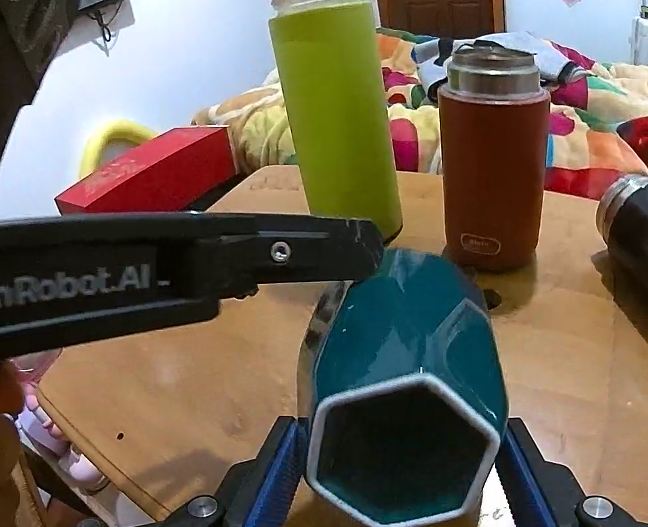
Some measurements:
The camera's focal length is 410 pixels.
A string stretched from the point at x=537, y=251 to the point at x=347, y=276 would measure 18.4 cm.
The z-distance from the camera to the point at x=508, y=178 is 19.8 cm.
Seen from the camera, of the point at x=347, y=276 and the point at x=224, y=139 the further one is the point at x=224, y=139.
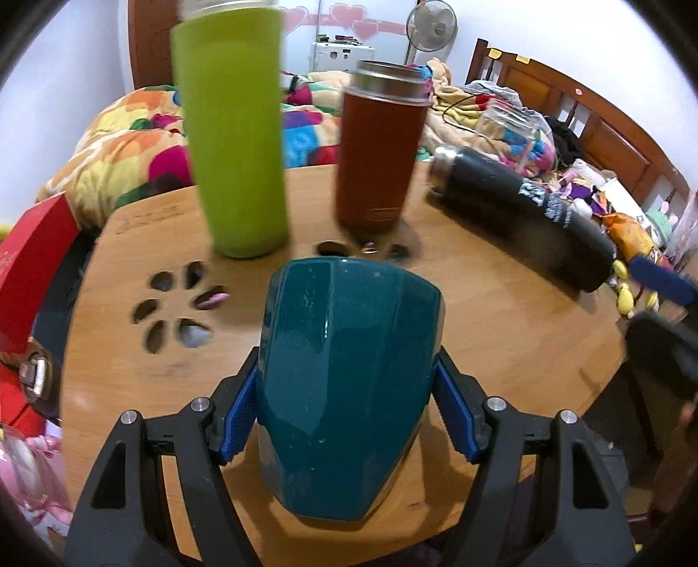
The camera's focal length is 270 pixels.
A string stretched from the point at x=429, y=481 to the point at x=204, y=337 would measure 15.3 cm.
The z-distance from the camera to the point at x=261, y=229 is 17.2 cm.
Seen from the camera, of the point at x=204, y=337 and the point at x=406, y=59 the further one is the point at x=406, y=59.
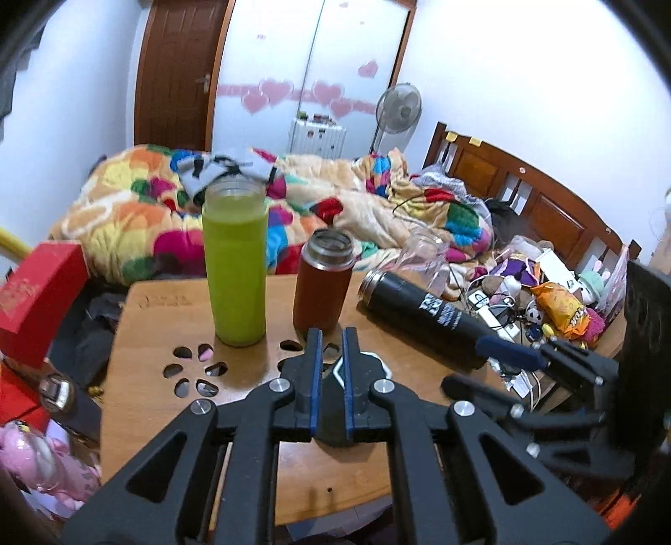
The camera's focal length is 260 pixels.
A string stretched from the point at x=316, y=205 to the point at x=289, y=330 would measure 50.2 cm.
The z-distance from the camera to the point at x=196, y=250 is 48.8 cm.
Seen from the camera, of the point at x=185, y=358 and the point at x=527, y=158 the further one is the point at x=527, y=158.
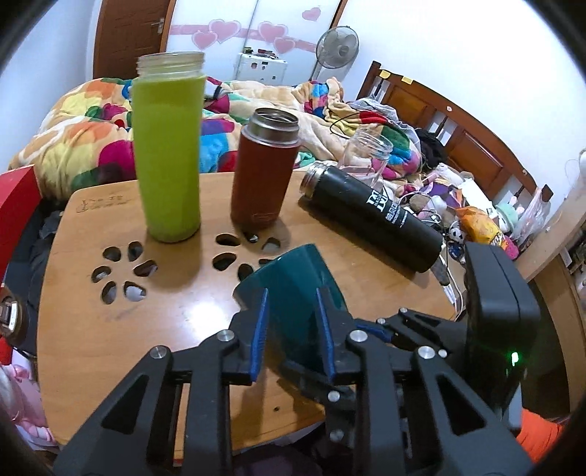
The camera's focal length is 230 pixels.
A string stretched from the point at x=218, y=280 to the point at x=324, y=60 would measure 190.5 cm.
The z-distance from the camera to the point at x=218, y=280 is 20.5 cm.
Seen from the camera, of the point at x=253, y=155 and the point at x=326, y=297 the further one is the point at x=253, y=155.
